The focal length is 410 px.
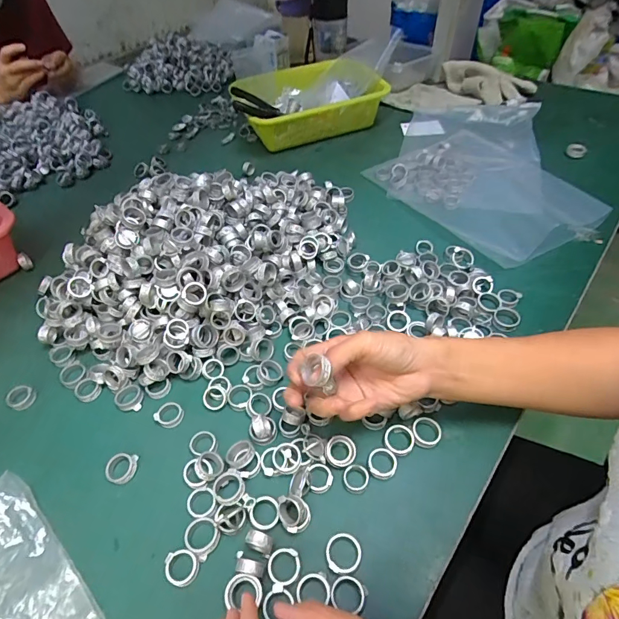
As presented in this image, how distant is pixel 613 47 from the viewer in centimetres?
139.3

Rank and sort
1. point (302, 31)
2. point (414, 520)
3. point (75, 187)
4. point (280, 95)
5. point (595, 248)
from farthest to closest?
point (302, 31) > point (280, 95) > point (75, 187) > point (595, 248) > point (414, 520)

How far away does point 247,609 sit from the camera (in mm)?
272

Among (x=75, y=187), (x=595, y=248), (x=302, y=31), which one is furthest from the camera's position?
(x=302, y=31)

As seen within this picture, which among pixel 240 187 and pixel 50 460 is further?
pixel 240 187

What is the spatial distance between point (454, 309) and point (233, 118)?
25.63 inches

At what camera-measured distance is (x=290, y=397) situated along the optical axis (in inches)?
13.00

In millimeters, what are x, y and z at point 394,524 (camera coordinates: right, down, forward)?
(71, 179, 339)

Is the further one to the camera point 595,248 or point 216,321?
point 595,248

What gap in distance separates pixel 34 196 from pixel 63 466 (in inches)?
20.61

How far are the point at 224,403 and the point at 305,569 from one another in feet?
0.559

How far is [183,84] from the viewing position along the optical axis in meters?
0.990

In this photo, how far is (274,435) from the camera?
1.290 feet

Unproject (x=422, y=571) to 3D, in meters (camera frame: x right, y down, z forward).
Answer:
(0.089, 0.206, 0.319)

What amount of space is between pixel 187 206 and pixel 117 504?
33.5 cm

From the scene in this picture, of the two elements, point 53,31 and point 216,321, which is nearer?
point 216,321

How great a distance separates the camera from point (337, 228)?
0.578m

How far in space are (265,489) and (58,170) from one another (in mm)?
688

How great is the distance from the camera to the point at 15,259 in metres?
0.563

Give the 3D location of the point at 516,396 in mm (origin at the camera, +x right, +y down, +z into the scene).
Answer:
(178, 75, 354)

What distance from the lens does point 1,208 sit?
548 mm

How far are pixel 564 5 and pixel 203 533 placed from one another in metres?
1.955

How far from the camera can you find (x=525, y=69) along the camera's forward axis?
1598mm
